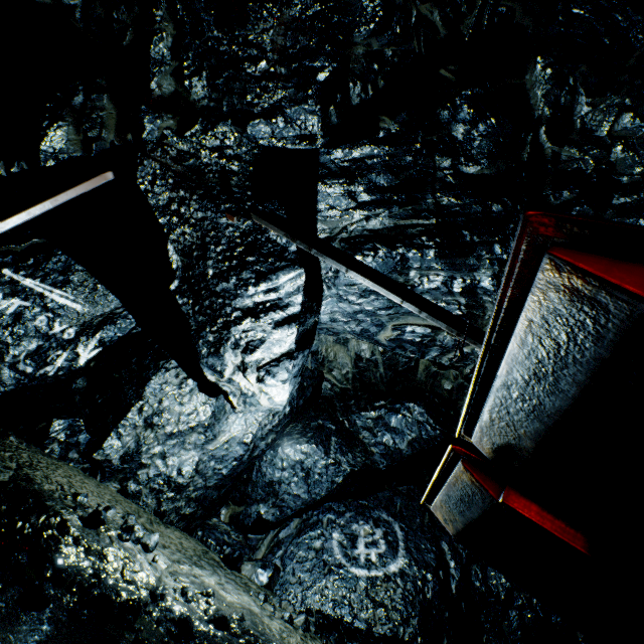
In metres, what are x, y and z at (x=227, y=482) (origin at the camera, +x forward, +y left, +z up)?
(8.62, 2.52, -4.30)

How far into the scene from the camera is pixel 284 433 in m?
9.78

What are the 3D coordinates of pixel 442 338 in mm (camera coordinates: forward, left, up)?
(7125, -2661, -367)

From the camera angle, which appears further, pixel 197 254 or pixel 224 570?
pixel 224 570

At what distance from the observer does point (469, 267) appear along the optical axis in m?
5.38

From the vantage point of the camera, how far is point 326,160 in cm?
452

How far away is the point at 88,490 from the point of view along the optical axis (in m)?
5.50

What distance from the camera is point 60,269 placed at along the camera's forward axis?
620 cm

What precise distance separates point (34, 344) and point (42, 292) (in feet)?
3.49

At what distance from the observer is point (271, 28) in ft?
7.70

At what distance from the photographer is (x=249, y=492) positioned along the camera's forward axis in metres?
8.98

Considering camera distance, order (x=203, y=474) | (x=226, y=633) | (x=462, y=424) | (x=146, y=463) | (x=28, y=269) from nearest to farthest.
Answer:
(x=462, y=424) → (x=226, y=633) → (x=28, y=269) → (x=146, y=463) → (x=203, y=474)

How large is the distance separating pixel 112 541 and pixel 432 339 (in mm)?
6580

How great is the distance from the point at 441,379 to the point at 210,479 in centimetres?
680

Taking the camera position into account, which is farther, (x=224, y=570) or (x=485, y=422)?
(x=224, y=570)

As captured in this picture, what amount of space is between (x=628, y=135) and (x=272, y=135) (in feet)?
13.8

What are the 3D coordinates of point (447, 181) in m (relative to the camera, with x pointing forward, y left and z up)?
(4.71, -1.83, 2.05)

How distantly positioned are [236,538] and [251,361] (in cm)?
580

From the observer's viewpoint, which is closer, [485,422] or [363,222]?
[485,422]

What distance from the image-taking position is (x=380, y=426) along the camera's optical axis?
992 centimetres

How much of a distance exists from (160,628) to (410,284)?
6.00 m

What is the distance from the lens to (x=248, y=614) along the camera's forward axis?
4996mm

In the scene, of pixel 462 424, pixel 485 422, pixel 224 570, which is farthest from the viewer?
pixel 224 570
